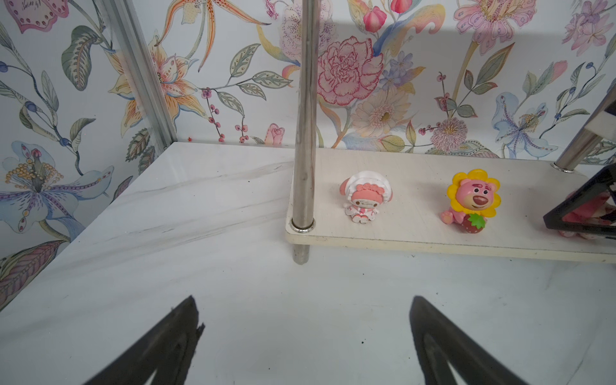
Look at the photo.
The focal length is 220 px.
Along the camera's viewing axis, the white-hooded figurine at (365, 199) is 24cm out.
Along the camera's viewing axis, the yellow-flower figurine at (473, 199) is 24cm out.
Along the camera's viewing axis, the spot at pixel (159, 67) is 48cm out.
Along the camera's viewing axis, the spot at pixel (353, 193) is 24cm out.
Along the camera's viewing axis, the spot at pixel (91, 213) is 39cm out.
